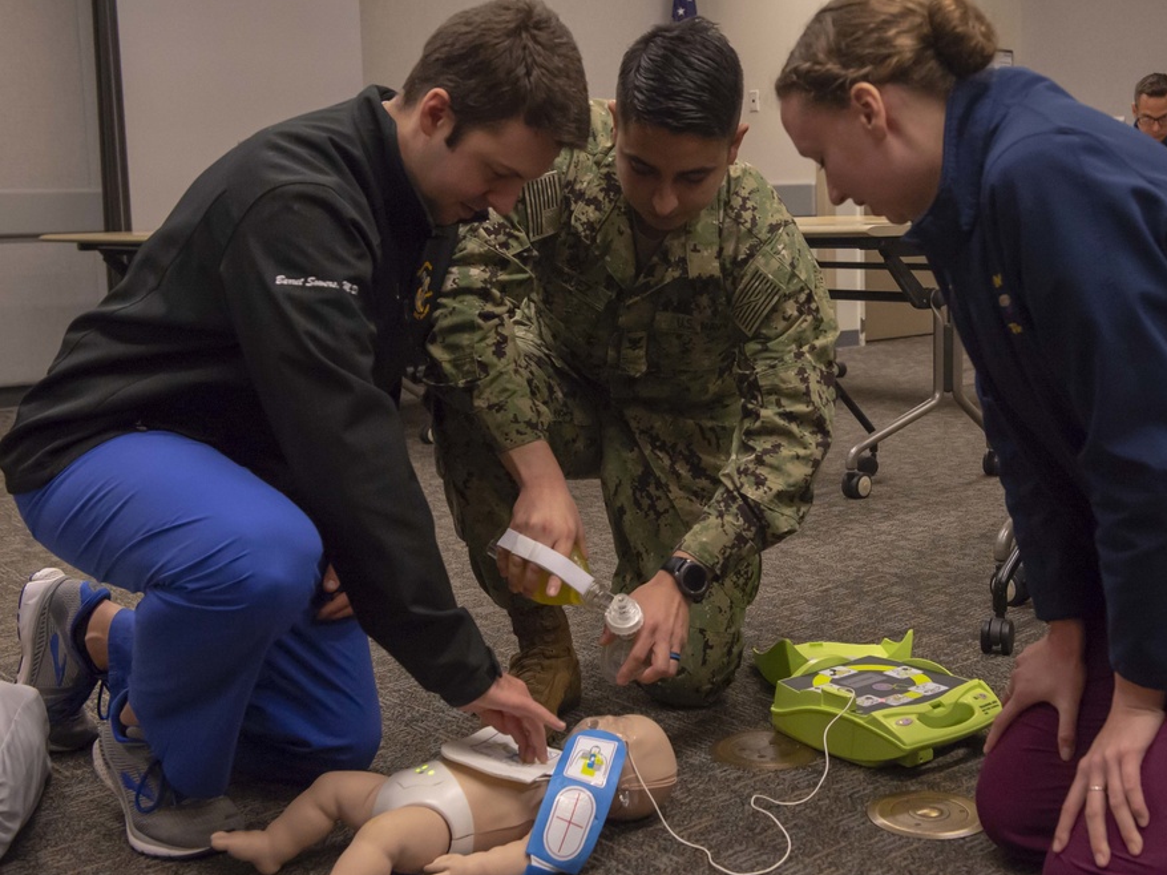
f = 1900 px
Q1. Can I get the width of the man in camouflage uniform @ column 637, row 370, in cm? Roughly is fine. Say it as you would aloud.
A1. fifty-one centimetres

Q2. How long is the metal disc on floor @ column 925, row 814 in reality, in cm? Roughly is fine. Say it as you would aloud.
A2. twelve centimetres

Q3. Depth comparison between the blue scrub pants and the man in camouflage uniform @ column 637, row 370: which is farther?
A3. the man in camouflage uniform

